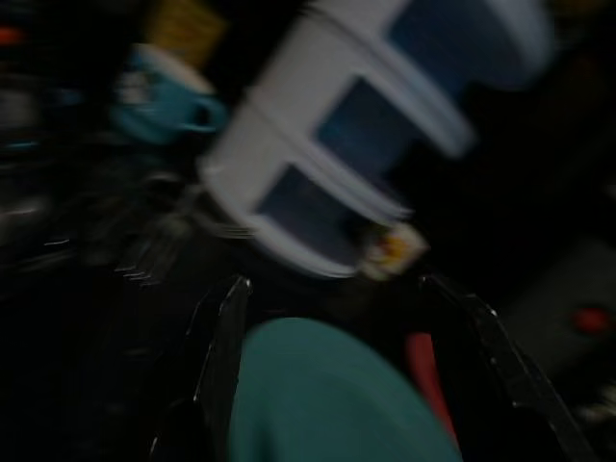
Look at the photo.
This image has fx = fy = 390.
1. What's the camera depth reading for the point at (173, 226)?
35 centimeters.
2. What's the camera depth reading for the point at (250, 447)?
20 centimeters.
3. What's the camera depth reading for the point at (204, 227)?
39 centimeters.
